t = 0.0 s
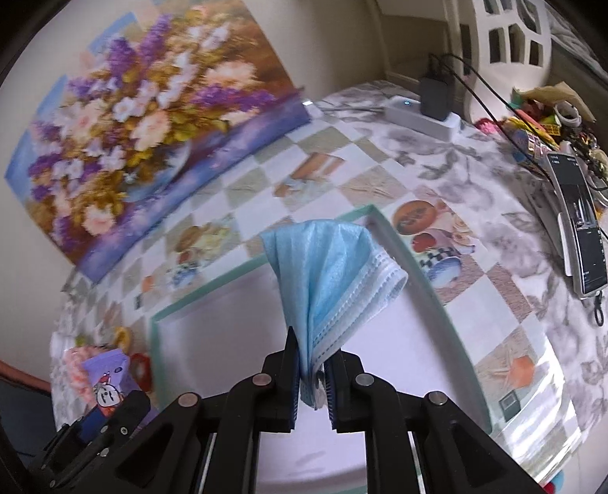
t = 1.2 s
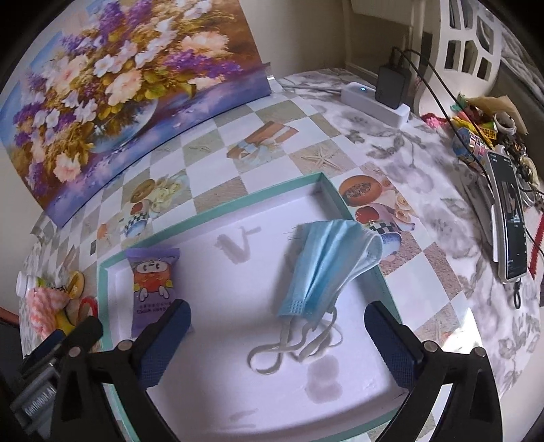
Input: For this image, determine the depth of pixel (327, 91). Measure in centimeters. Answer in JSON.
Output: {"answer_cm": 31.0}
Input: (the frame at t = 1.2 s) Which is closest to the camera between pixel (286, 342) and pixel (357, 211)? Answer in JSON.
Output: {"answer": "pixel (286, 342)"}
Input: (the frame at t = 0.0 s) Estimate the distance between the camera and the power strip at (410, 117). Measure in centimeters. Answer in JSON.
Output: {"answer_cm": 29.3}
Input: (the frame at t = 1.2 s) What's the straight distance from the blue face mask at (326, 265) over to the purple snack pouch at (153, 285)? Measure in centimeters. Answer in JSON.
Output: {"answer_cm": 15.3}
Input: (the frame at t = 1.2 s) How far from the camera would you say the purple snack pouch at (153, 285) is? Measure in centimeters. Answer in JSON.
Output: {"answer_cm": 16.5}
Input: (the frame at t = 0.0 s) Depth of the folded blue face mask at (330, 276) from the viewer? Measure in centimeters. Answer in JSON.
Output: {"answer_cm": 10.9}
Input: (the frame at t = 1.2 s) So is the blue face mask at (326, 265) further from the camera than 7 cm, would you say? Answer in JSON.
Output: {"answer": true}
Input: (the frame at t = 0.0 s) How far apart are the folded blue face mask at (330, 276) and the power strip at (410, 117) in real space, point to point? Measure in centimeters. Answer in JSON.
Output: {"answer_cm": 31.3}
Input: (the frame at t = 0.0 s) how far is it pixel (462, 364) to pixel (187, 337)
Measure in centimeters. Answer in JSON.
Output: {"answer_cm": 28.6}
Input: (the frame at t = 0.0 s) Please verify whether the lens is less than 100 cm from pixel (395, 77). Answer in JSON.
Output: {"answer": true}
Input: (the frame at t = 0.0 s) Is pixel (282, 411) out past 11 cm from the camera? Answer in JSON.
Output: {"answer": false}
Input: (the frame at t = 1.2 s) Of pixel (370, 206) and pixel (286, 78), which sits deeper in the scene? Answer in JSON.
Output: {"answer": "pixel (286, 78)"}
